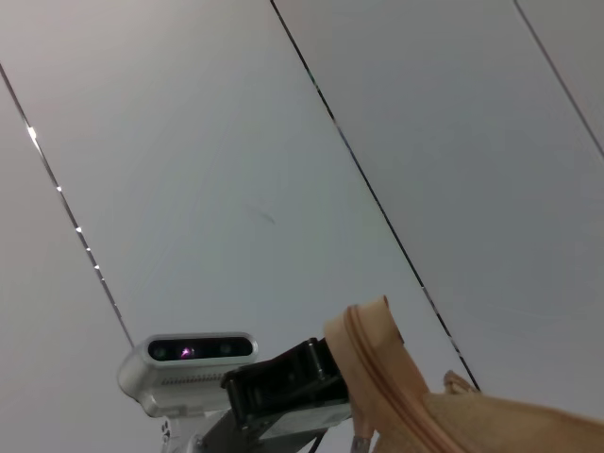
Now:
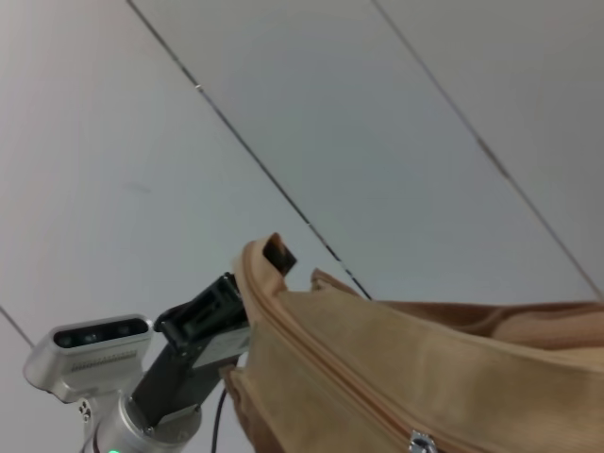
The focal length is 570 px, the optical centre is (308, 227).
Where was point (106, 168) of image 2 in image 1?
[240, 189]
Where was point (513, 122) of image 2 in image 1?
out of view
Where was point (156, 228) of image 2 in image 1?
[272, 257]
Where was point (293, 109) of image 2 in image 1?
[435, 167]
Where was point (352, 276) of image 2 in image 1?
[460, 356]
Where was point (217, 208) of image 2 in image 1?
[335, 250]
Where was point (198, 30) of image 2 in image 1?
[358, 74]
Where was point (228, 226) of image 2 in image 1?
[342, 271]
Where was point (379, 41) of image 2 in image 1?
[548, 117]
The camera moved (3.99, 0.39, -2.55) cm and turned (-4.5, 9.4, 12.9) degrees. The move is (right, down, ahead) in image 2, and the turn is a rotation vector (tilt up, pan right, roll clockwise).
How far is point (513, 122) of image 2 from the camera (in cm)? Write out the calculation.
Match in image 1: out of view, so can't triangulate
Depth by eye ≈ 66.7 cm
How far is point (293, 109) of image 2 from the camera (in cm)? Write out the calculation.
Match in image 1: (435, 167)
Lens distortion: small
Without the rotation = (435, 167) rotated by (4.5, -9.4, -12.9) degrees = (320, 107)
Disparity in x = 320 − 293 = 27 px
Pixels from centre = 320 − 308 = 12 px
Depth = (focal length × move right − pixels from centre × move ahead) ÷ disparity = (570 × 3.99 − 12 × (-2.55)) ÷ 27 = (2274.3 − (-30.6)) ÷ 27 = 2304.9 ÷ 27 = 85.4 cm
